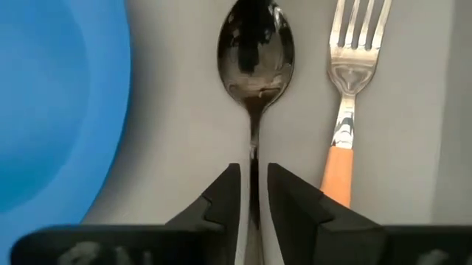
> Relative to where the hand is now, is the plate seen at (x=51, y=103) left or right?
left
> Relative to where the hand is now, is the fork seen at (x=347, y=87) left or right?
right
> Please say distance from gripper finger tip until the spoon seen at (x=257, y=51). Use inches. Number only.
2.2
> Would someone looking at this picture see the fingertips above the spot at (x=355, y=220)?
yes
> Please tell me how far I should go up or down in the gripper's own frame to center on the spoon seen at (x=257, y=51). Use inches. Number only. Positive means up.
2.1
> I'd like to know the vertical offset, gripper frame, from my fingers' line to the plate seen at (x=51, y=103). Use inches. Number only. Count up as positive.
0.9
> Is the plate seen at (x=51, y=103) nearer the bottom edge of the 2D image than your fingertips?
no
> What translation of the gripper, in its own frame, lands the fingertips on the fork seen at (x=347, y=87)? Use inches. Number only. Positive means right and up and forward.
1.7, 1.4, 0.8
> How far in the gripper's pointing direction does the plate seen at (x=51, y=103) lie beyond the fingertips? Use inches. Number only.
1.6
